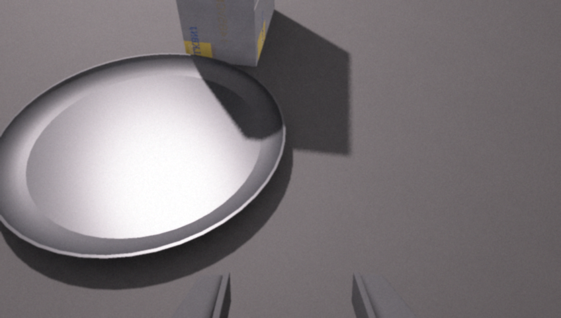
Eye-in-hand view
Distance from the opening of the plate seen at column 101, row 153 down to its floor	9 mm
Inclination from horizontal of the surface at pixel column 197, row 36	90°
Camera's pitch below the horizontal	48°
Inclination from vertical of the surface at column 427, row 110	90°
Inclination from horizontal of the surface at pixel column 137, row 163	0°
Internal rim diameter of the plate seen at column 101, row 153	162 mm
